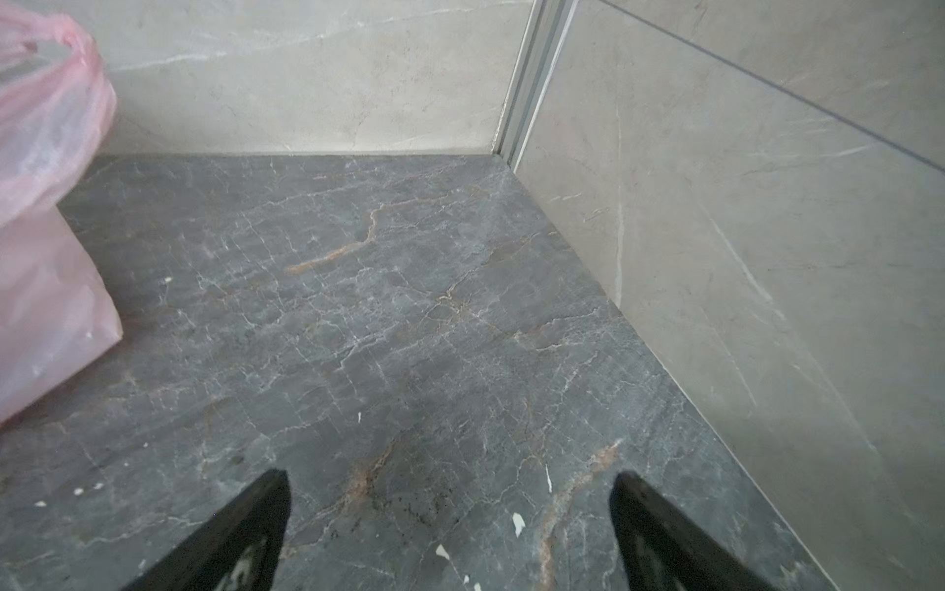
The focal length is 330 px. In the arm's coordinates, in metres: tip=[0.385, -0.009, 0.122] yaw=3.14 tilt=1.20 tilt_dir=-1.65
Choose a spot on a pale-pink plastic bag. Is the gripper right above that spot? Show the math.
Pale-pink plastic bag: pixel (60, 325)
Spot straight below the gripper: (406, 545)
Error right in the image ≈ -0.183 m
Error up in the image ≈ 0.075 m
Image right, in the arm's axes = (cos(yaw), sin(yaw)) = (cos(3.14), sin(3.14)) = (-1.000, 0.002)
Image up, in the arm's axes = (-sin(yaw), cos(yaw)) = (-0.002, -1.000)
Move = error right * image right + error up * image up = -0.183 * (-1.000, 0.002) + 0.075 * (-0.002, -1.000) = (0.183, -0.075) m
New position = tip + move = (0.385, -0.009) + (0.183, -0.075) = (0.568, -0.084) m
Length of the move = sqrt(0.183^2 + (-0.075)^2) = 0.198 m
Lined up (within 0.02 m)? 0.198 >= 0.02, so no
